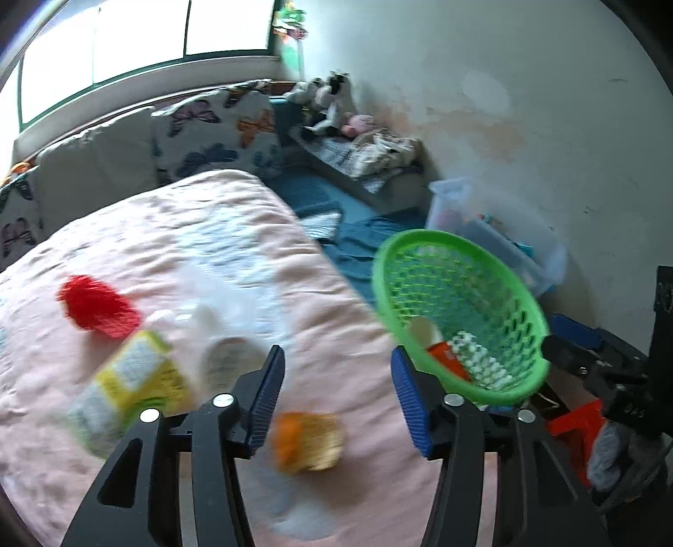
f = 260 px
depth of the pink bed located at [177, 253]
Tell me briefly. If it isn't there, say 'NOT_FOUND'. The depth of the pink bed located at [177, 253] is 279 mm.
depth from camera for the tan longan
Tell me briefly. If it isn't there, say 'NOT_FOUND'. NOT_FOUND
